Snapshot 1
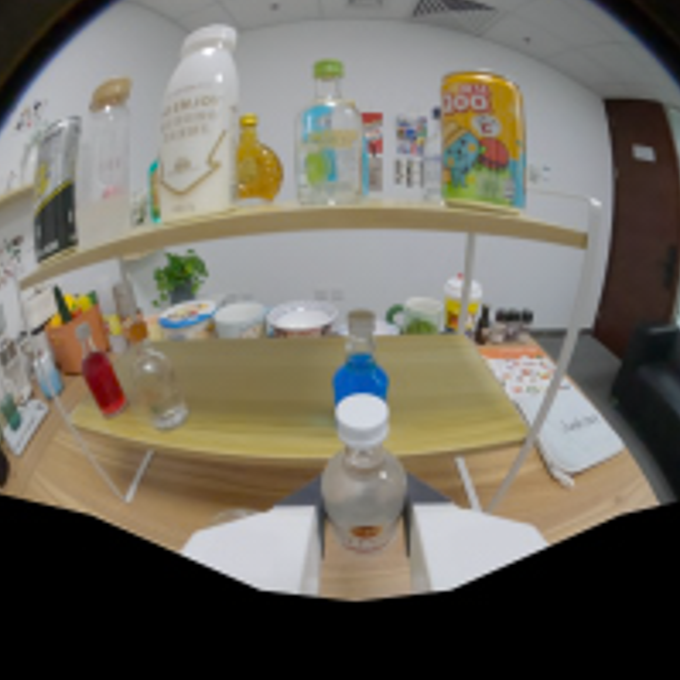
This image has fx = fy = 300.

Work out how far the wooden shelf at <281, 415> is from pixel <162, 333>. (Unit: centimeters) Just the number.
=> 50.0
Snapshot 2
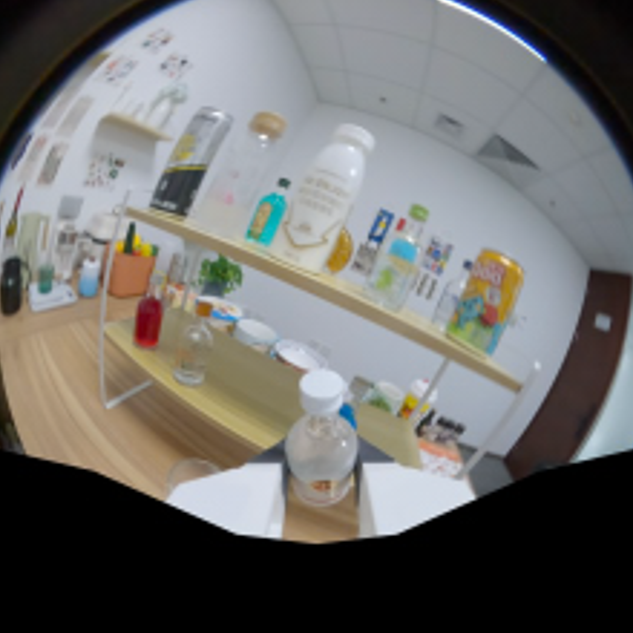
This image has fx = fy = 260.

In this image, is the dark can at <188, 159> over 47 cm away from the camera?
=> No.
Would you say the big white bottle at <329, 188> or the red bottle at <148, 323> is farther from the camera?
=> red bottle
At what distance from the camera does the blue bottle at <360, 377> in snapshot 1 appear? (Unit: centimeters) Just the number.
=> 20.1
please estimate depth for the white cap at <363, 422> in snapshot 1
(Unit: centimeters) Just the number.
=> 8.2
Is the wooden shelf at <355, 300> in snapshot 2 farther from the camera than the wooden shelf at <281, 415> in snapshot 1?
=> No.
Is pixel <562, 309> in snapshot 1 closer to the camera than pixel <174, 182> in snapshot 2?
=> No.
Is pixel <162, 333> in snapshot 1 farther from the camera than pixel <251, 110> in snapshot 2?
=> No.
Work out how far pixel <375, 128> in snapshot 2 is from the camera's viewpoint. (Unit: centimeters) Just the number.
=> 173.3
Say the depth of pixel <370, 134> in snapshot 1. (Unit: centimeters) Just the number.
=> 156.1
